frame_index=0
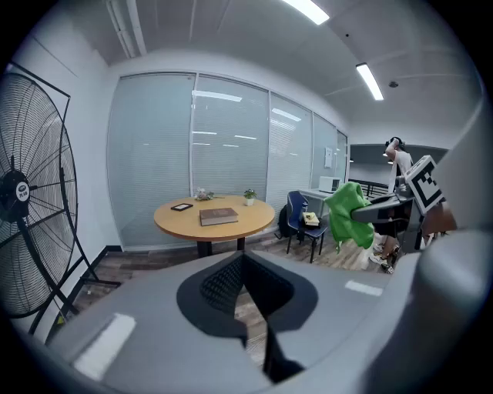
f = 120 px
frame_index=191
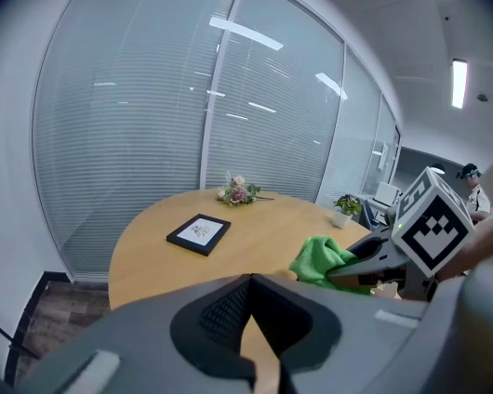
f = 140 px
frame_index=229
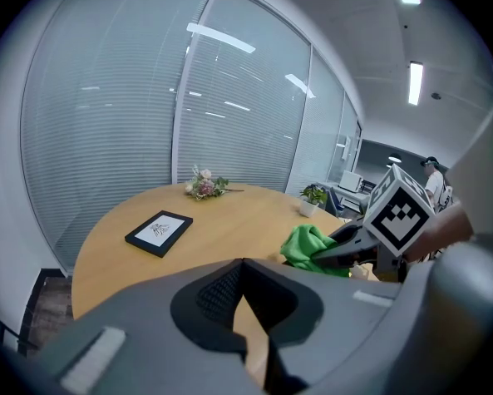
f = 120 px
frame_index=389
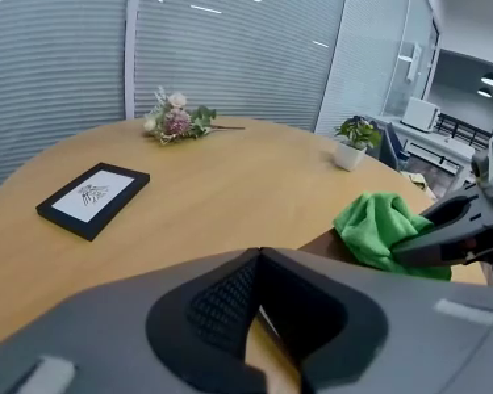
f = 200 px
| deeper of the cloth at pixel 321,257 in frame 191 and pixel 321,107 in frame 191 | pixel 321,107 in frame 191 |
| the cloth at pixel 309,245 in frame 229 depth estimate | 0.20 m |
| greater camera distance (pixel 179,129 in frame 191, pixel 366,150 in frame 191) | pixel 366,150 in frame 191 |
